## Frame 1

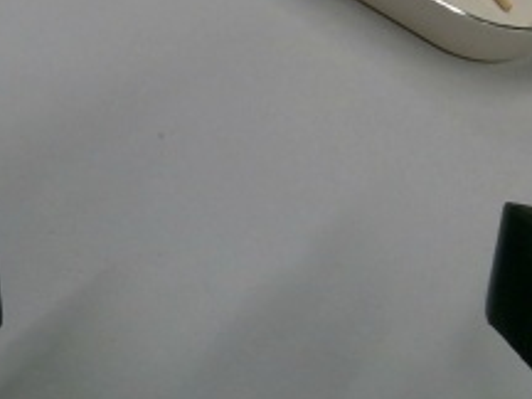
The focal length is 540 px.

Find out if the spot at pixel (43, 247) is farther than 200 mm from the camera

No.

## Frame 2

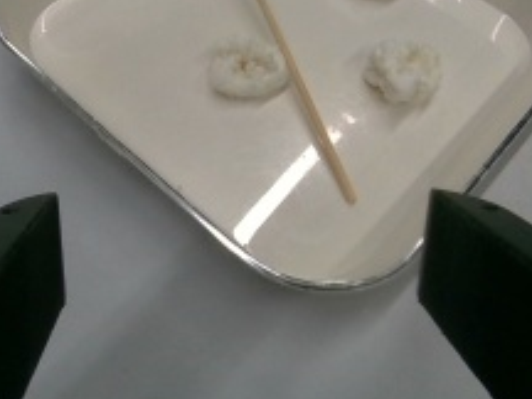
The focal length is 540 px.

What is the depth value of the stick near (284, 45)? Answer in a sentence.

It's roughly 179 mm from the lens.

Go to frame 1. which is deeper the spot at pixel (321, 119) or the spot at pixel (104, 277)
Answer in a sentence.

I'd go with the spot at pixel (321, 119).

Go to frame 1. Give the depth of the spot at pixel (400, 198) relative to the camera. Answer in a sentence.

The camera is 150 mm from the spot at pixel (400, 198).

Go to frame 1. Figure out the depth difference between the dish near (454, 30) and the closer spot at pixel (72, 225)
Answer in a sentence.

The dish near (454, 30) sits 48 mm further back.

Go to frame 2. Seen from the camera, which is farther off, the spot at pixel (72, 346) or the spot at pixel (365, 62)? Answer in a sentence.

The spot at pixel (365, 62) lies farther out.

